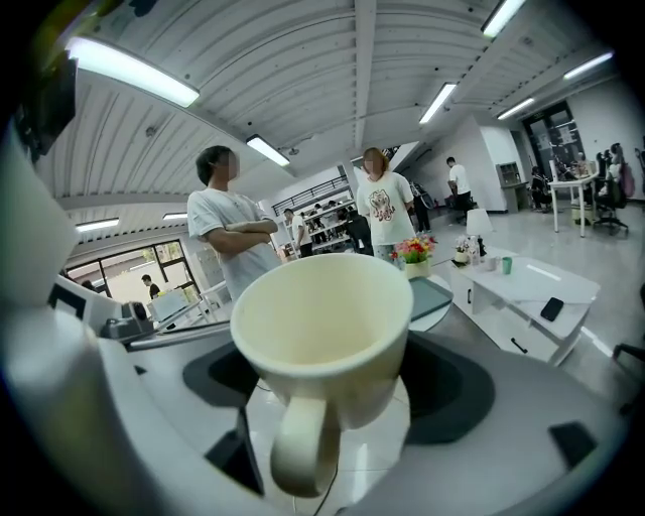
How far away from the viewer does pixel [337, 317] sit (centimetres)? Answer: Roughly 10 centimetres.
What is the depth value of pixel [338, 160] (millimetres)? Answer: Estimated at 3826 millimetres.
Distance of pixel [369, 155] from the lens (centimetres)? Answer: Estimated at 114 centimetres.
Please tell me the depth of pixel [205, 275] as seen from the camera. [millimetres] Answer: 3898 millimetres from the camera.
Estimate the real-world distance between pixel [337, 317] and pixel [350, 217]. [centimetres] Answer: Roughly 254 centimetres.
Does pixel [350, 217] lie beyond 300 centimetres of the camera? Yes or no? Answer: No.
